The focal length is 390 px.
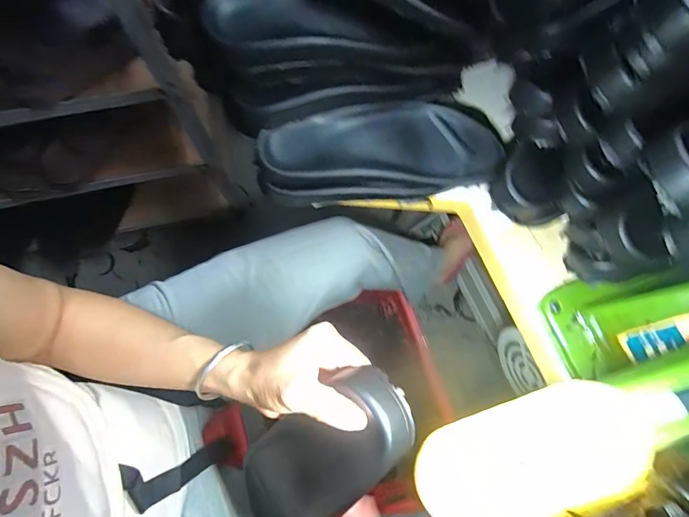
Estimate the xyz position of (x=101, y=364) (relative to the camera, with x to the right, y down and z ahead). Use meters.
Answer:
(-0.219, 0.096, 0.348)

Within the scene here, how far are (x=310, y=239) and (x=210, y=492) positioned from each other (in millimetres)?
345

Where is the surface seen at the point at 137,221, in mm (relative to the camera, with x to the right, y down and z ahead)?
(-536, -95, 999)

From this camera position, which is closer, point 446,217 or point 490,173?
point 490,173

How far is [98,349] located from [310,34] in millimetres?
347

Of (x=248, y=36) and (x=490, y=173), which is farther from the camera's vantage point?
(x=490, y=173)

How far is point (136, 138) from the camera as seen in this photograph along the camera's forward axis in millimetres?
796

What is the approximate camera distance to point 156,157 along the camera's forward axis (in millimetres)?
851

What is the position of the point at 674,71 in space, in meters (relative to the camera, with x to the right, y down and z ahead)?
(0.268, -0.152, 0.313)

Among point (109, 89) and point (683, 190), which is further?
point (109, 89)

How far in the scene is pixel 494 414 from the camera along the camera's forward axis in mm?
146

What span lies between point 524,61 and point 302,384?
0.384m

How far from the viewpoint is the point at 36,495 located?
225 millimetres

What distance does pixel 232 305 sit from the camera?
541 mm

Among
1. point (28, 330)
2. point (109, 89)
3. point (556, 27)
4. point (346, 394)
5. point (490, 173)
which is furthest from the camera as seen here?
point (109, 89)

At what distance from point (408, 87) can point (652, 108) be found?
0.754ft

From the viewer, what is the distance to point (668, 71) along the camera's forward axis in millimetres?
315

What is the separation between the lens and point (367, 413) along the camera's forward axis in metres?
0.273

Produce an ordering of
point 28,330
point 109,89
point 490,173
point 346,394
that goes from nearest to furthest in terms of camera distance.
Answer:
point 346,394, point 28,330, point 490,173, point 109,89

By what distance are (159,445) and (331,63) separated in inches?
17.52

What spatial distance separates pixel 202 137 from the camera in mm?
831

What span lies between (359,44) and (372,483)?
0.392 m

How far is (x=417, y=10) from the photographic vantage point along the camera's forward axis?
393 millimetres
